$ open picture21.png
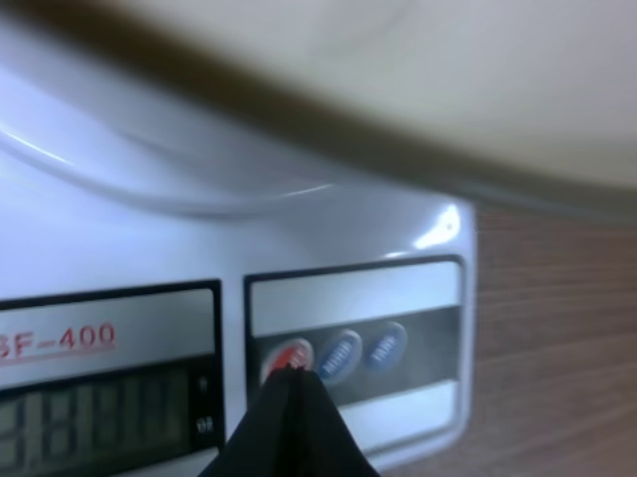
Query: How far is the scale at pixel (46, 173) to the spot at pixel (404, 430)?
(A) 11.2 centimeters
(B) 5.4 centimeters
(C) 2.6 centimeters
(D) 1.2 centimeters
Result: (A) 11.2 centimeters
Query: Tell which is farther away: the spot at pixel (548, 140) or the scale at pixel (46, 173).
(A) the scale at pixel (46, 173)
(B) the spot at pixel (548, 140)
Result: (B) the spot at pixel (548, 140)
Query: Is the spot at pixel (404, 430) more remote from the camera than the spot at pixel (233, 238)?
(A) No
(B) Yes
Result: (B) Yes
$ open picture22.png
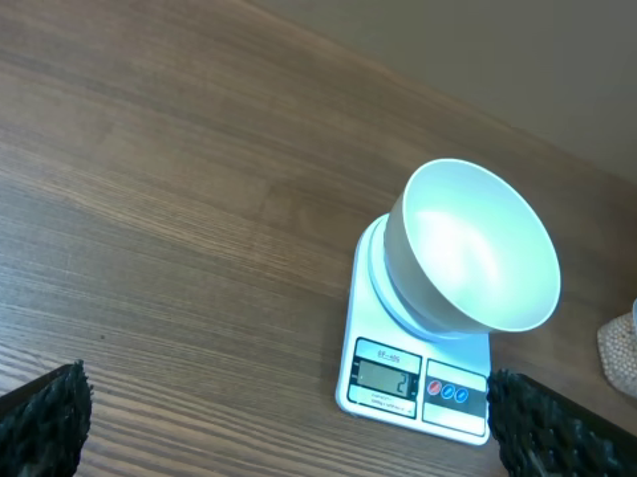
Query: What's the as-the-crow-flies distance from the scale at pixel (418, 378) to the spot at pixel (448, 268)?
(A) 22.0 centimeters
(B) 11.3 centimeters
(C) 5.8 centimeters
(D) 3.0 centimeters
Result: (B) 11.3 centimeters
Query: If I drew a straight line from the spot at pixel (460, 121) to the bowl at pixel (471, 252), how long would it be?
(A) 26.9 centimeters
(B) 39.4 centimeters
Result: (A) 26.9 centimeters
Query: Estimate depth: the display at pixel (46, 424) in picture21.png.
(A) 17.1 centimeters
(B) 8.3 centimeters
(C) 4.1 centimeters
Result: (B) 8.3 centimeters
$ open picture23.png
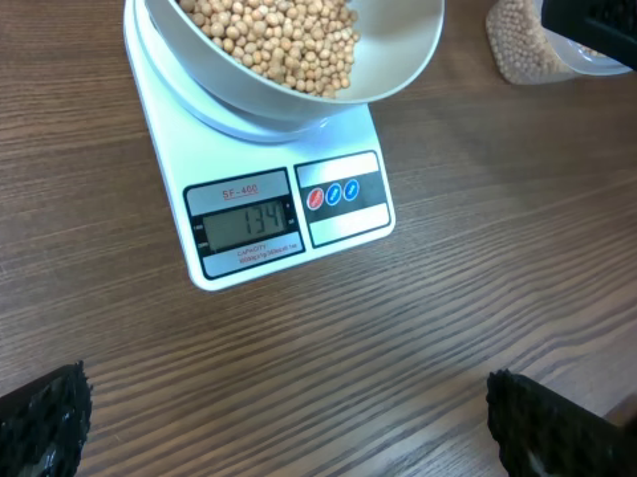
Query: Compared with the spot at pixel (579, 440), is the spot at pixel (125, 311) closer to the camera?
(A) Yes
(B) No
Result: (B) No
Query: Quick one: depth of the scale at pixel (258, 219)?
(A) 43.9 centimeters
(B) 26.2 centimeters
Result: (B) 26.2 centimeters
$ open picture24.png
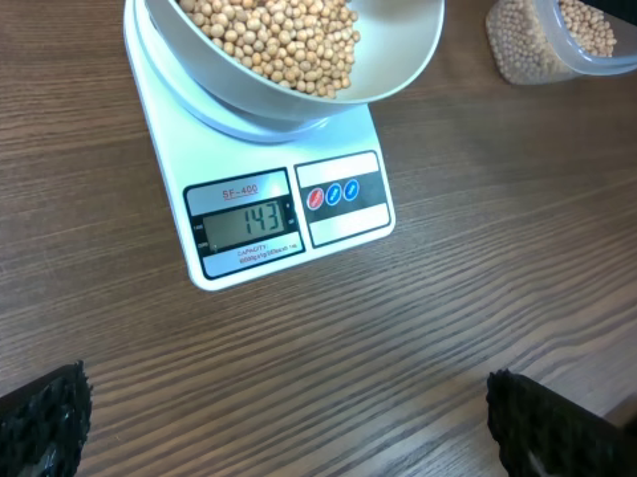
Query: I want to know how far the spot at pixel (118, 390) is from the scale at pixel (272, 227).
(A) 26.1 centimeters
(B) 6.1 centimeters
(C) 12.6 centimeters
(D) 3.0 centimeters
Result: (C) 12.6 centimeters
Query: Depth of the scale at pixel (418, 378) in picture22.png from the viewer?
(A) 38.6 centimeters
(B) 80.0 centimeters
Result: (A) 38.6 centimeters
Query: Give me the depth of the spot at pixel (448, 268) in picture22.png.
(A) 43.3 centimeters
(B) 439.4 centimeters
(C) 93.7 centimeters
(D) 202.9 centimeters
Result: (A) 43.3 centimeters
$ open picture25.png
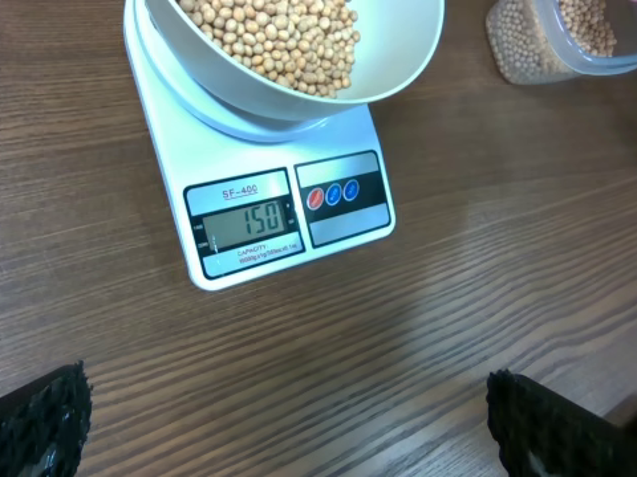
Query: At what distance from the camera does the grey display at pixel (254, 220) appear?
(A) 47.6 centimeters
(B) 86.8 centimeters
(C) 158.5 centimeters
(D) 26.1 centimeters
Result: (D) 26.1 centimeters
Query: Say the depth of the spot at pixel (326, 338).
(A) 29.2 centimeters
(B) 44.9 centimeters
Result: (A) 29.2 centimeters
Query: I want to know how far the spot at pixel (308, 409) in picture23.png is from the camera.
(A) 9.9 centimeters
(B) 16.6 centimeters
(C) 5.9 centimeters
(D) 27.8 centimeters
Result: (D) 27.8 centimeters
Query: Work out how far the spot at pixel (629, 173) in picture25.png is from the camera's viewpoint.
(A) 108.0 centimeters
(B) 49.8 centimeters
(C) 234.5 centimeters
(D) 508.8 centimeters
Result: (B) 49.8 centimeters
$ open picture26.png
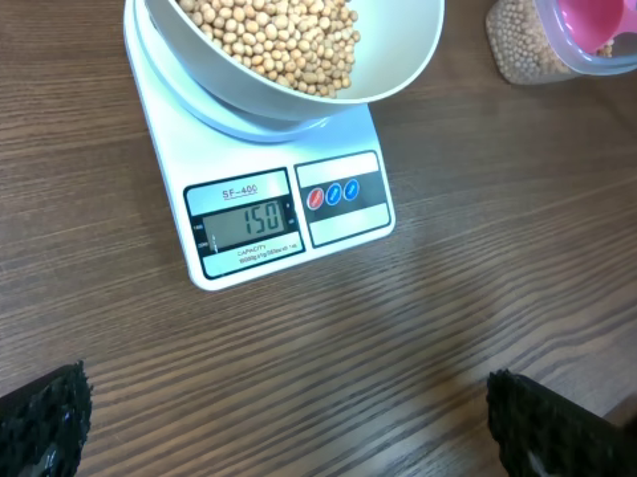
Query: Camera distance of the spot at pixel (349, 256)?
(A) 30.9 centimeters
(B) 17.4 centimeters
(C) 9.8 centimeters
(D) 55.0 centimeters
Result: (A) 30.9 centimeters
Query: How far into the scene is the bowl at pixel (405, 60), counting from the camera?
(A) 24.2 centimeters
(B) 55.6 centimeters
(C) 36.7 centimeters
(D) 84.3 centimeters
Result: (A) 24.2 centimeters
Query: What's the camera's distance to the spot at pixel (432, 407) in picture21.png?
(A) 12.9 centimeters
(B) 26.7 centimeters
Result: (A) 12.9 centimeters
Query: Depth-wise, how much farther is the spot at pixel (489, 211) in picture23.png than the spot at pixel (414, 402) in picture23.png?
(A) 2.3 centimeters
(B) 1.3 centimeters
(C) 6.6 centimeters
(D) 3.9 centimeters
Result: (C) 6.6 centimeters
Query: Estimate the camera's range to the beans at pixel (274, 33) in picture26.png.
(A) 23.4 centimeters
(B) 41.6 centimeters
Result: (A) 23.4 centimeters
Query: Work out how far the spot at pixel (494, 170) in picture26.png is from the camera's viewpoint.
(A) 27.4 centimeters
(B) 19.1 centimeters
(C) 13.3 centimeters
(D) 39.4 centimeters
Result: (D) 39.4 centimeters
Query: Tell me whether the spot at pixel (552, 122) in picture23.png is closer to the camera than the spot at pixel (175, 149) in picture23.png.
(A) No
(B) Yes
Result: (A) No
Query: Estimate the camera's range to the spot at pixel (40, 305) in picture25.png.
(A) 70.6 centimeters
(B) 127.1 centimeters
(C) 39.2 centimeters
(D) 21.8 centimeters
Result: (D) 21.8 centimeters
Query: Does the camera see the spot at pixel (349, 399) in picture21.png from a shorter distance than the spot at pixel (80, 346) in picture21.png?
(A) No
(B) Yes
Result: (A) No
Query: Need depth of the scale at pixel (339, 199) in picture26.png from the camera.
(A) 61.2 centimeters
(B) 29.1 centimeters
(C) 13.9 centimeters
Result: (B) 29.1 centimeters
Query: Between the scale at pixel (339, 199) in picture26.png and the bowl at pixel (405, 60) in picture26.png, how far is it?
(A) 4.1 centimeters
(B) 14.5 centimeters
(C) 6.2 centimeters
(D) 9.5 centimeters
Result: (D) 9.5 centimeters
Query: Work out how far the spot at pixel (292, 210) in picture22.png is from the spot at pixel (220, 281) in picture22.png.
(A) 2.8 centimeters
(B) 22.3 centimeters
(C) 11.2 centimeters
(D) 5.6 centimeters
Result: (C) 11.2 centimeters
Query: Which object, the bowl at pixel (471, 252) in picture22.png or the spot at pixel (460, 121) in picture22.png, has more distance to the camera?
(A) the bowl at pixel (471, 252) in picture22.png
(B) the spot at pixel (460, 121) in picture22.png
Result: (B) the spot at pixel (460, 121) in picture22.png
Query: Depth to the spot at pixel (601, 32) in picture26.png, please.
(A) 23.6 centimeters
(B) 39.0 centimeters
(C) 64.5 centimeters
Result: (B) 39.0 centimeters
